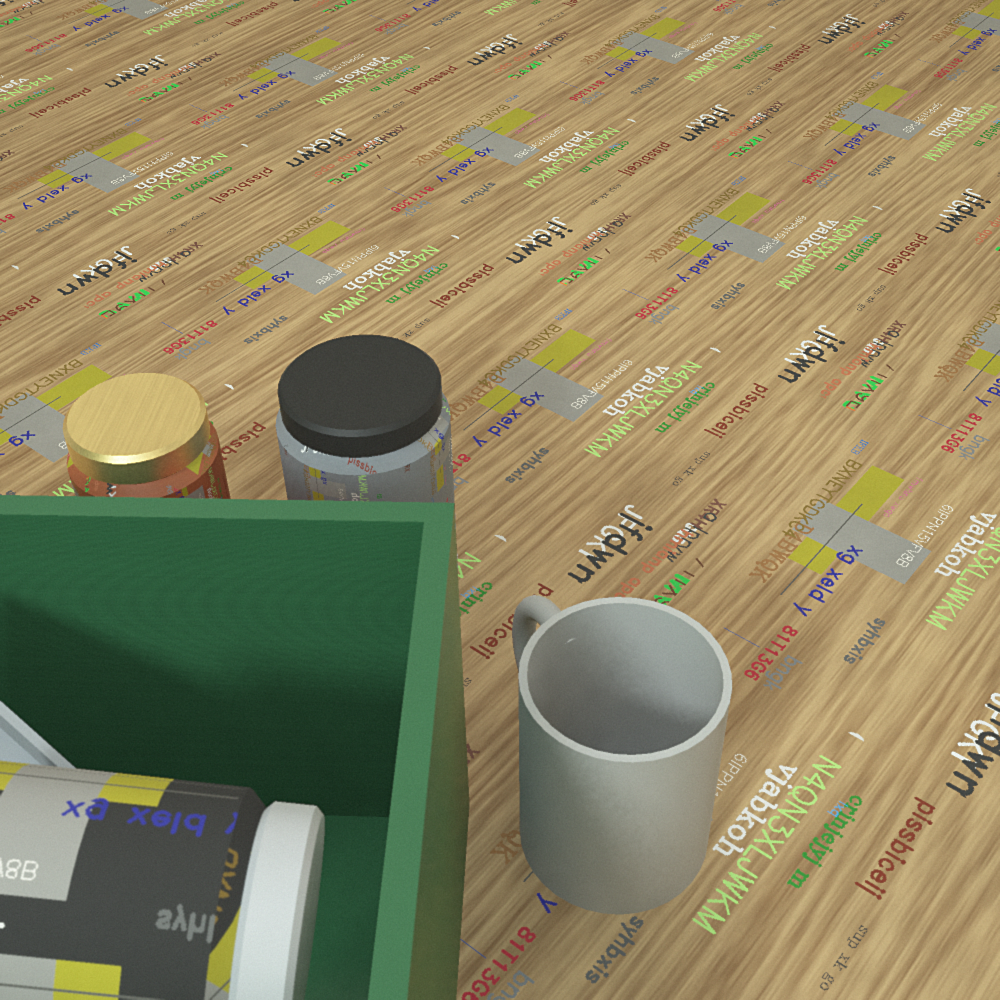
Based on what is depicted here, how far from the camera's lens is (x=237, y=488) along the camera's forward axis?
2.337 ft

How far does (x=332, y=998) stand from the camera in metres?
0.504

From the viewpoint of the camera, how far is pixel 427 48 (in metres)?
1.087

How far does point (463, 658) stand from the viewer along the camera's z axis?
0.626 metres

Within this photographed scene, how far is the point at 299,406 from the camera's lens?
0.568 m

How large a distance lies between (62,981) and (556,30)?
938mm

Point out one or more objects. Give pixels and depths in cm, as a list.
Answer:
- mug [624, 705]: 55.9 cm

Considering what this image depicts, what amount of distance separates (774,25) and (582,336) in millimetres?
452

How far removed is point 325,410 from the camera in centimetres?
56.6

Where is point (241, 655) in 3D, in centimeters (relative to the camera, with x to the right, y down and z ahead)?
(-9.3, 5.6, 49.6)

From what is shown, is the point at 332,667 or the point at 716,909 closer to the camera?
the point at 332,667

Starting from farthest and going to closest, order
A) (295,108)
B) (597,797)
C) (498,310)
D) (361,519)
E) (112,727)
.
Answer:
(295,108)
(498,310)
(112,727)
(597,797)
(361,519)

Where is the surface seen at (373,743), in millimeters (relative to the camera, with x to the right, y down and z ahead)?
(-48, 93, 528)

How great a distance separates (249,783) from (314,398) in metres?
0.158

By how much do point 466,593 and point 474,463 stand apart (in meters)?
0.093

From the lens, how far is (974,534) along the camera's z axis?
0.680m

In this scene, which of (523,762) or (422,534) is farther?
(523,762)

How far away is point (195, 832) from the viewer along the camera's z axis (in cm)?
33.8
